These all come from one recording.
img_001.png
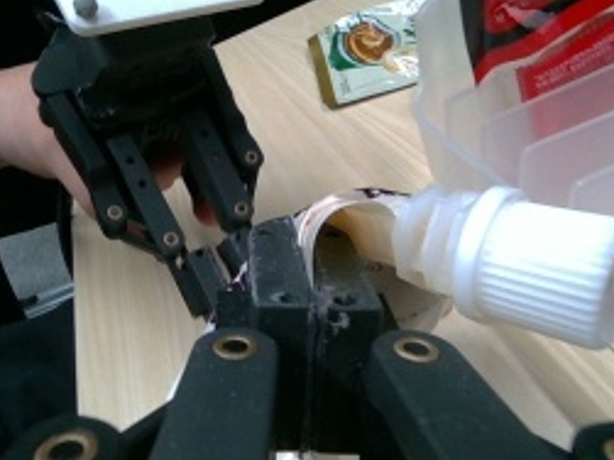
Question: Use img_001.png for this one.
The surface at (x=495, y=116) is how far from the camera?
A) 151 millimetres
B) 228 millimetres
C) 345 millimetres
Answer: B)

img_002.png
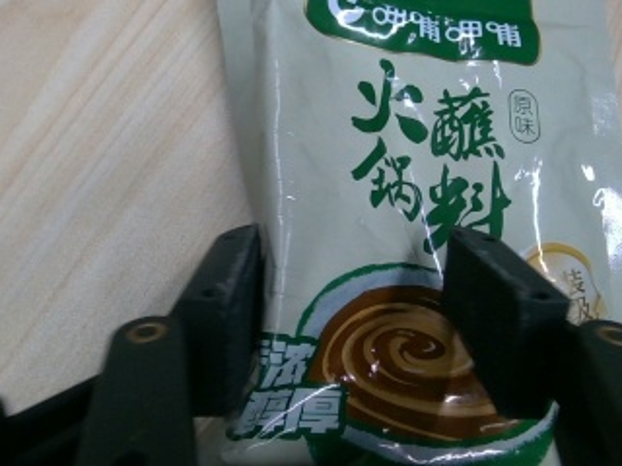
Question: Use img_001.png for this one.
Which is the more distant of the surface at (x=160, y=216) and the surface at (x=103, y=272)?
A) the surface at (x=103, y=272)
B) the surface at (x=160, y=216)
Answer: A)

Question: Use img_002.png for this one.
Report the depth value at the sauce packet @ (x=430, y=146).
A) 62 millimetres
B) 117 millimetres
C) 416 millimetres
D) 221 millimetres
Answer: B)

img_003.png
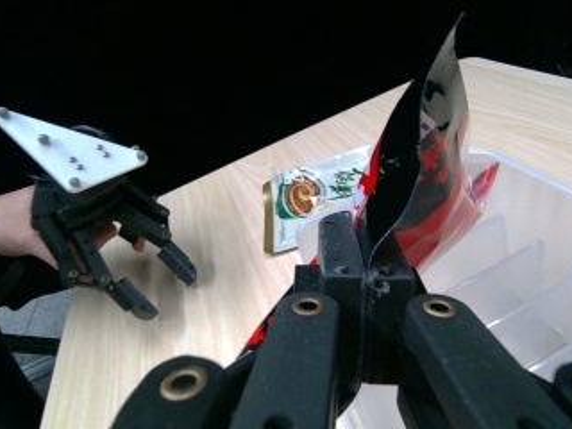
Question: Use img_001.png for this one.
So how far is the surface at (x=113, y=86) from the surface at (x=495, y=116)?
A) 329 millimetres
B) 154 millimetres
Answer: B)

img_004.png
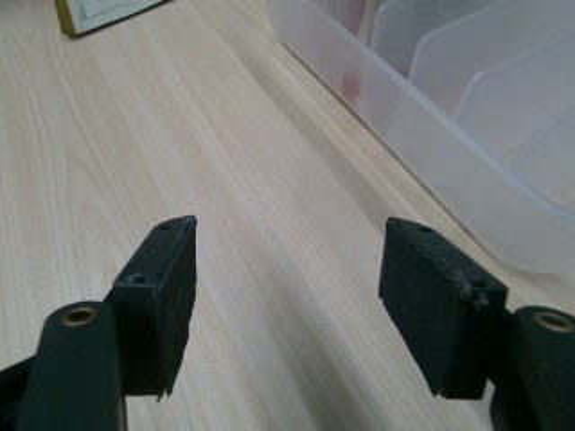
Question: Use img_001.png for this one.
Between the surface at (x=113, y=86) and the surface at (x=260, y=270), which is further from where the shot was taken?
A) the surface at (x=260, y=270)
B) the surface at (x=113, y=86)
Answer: B)

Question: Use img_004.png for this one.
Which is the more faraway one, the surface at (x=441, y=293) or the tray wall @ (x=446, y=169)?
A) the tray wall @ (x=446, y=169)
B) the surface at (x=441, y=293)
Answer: A)

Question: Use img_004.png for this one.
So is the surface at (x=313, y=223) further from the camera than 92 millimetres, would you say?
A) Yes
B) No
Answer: A)

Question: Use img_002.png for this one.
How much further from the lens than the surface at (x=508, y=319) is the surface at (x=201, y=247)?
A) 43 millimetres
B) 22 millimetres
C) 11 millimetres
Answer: A)

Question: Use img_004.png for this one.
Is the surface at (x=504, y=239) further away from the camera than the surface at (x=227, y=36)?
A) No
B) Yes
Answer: A)

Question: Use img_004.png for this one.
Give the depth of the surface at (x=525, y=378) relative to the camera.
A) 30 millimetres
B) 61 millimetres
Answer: B)

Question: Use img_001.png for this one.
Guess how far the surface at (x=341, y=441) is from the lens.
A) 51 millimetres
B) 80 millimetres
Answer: B)

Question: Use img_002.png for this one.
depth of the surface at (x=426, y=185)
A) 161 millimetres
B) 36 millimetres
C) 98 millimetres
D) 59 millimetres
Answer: C)

